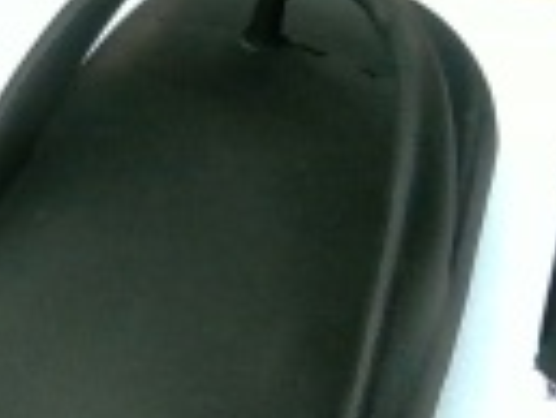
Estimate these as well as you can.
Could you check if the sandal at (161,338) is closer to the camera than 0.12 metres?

no

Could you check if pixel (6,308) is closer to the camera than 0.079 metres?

no

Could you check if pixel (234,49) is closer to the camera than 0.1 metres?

no

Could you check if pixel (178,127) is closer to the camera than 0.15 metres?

no

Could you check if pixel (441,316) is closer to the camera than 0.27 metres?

yes

